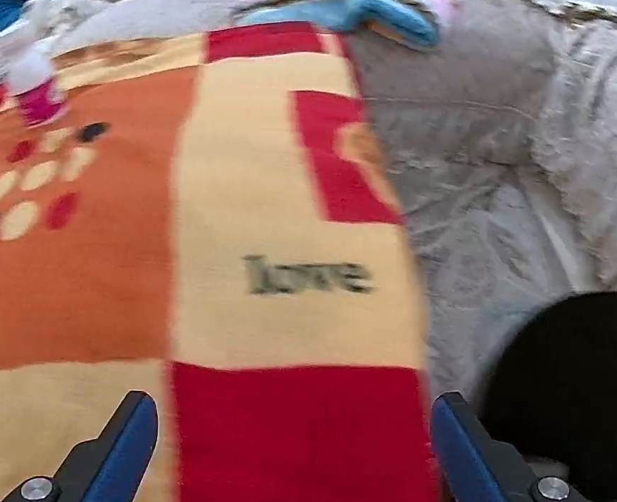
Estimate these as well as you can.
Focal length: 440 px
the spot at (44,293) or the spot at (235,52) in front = spot at (44,293)
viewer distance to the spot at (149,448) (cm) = 10.3
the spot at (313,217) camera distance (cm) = 23.4
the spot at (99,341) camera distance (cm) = 17.9
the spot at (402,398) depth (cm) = 16.8
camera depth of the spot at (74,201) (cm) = 26.1
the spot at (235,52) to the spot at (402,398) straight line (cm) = 38.6
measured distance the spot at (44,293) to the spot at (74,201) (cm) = 7.9
